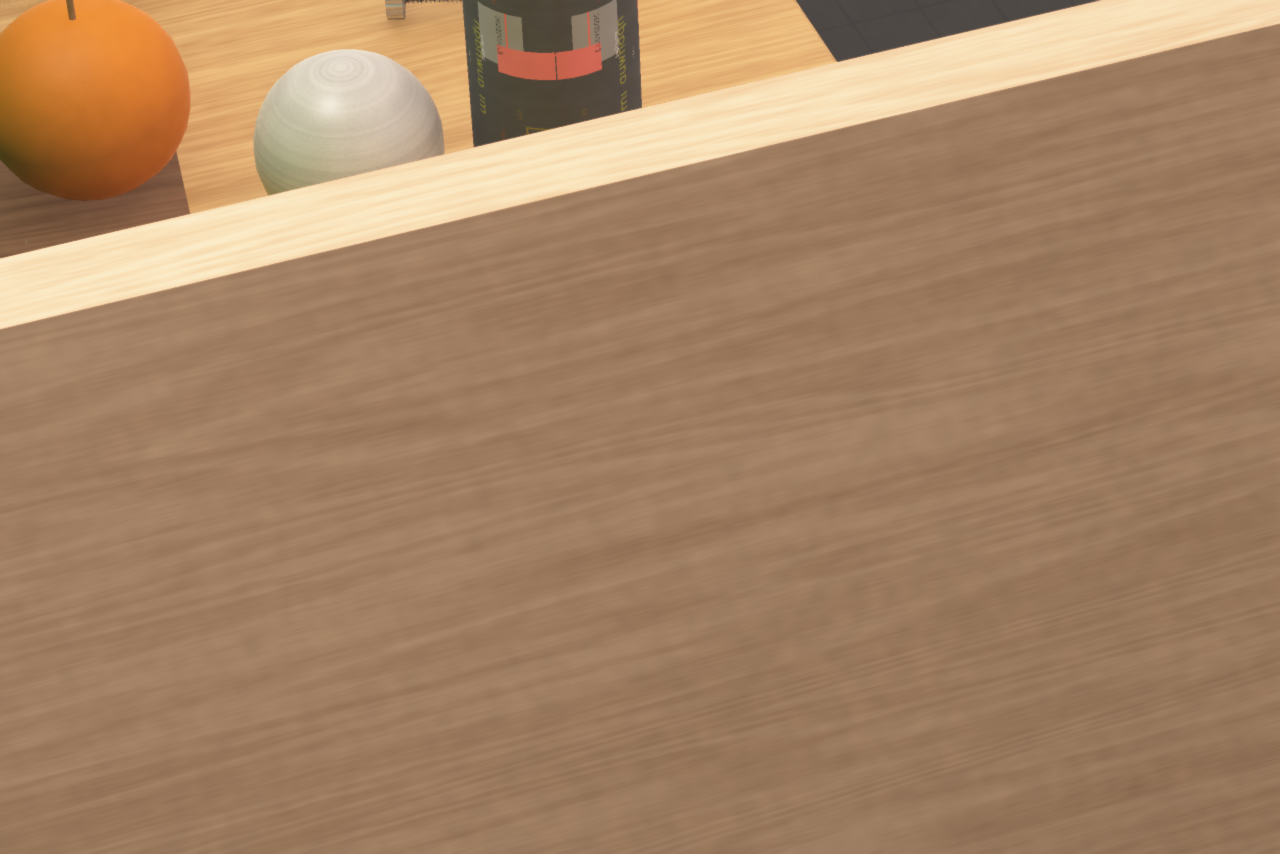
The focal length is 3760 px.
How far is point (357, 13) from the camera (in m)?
1.433
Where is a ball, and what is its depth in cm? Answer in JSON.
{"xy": [343, 121], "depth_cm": 128.2}
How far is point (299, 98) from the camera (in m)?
1.288
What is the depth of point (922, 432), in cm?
77.0
